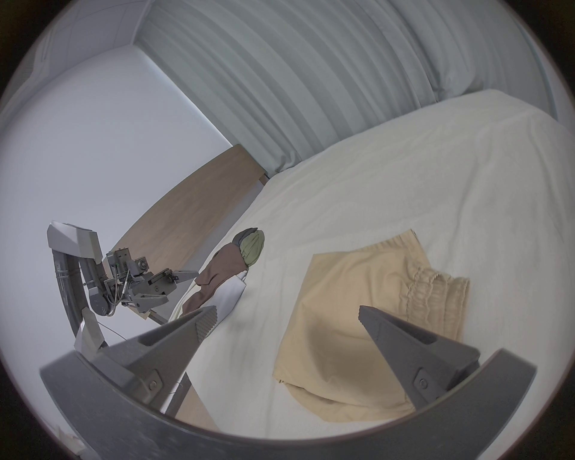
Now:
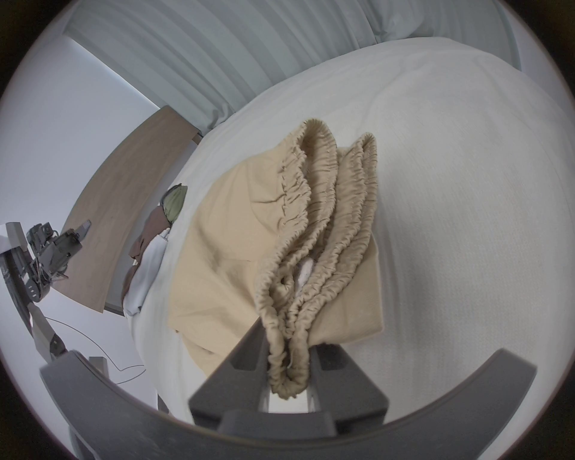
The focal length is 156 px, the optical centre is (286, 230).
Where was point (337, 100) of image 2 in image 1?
[426, 195]
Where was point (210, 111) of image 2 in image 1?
[279, 156]
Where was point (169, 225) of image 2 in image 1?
[246, 268]
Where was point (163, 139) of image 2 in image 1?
[234, 175]
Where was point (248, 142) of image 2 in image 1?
[337, 212]
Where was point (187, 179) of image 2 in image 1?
[262, 223]
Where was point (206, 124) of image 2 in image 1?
[274, 167]
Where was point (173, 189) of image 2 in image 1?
[250, 233]
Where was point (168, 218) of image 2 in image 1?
[245, 260]
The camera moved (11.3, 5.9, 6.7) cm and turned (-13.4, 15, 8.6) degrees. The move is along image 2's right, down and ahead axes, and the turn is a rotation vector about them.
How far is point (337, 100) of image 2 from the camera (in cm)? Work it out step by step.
Match in image 1: (426, 195)
Lens distortion: too large to triangulate
Depth by eye ≈ 22.6 cm
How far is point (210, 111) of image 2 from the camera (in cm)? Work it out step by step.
Match in image 1: (279, 156)
Lens distortion: too large to triangulate
Depth by eye ≈ 97.1 cm
